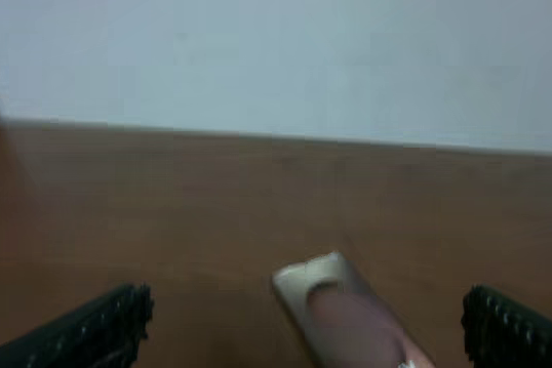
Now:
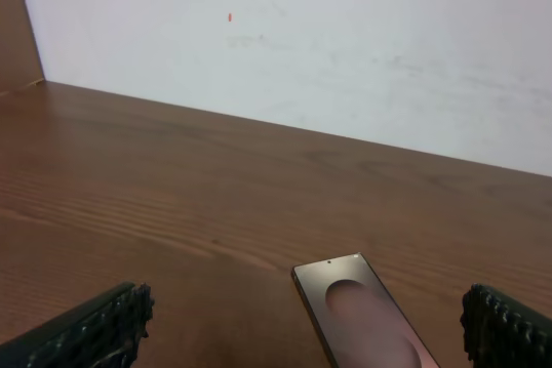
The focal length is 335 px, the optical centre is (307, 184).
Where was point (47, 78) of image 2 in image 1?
[1, 115]
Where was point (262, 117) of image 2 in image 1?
[231, 128]
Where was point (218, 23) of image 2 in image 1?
[173, 39]
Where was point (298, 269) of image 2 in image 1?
[275, 275]
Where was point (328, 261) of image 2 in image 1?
[306, 264]
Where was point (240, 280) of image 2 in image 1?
[219, 296]
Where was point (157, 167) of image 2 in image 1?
[125, 192]
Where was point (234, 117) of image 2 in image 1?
[203, 132]
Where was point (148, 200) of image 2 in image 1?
[117, 226]
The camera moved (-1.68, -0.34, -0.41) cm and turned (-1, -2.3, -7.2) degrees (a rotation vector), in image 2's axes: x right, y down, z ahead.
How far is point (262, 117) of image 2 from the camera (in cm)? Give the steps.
Same point in image 1: (231, 128)
Lens distortion: small
Without the rotation = (231, 128) rotated by (1, 2.3, 7.2) degrees = (253, 114)
Disparity in x = 253 - 262 = -9 px, too small to triangulate
Estimated depth ≈ 61.7 cm
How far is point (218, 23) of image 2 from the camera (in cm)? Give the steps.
Same point in image 1: (173, 39)
Lens distortion: small
Without the rotation = (173, 39) rotated by (1, 2.3, 7.2) degrees = (207, 19)
Disparity in x = 207 - 218 = -11 px
Pixels from centre = 207 - 307 = -100 px
Depth = (focal length × move right - pixels from centre × move ahead) / disparity = (335 × (-1.68) - (-100) × (-0.41)) / (-11) = (-562.8 - 41) / (-11) = -603.8 / (-11) = 54.9 cm
